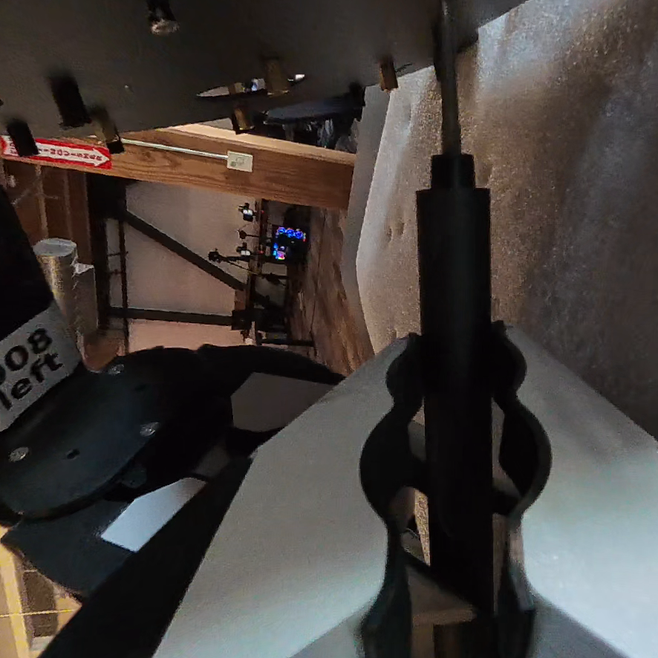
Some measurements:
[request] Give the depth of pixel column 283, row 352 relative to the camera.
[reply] 21.7cm
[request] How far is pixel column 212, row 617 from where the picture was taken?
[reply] 7.1cm
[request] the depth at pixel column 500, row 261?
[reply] 17.5cm
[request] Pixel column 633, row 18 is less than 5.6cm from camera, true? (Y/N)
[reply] N
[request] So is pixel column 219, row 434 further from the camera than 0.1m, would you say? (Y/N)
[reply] Y
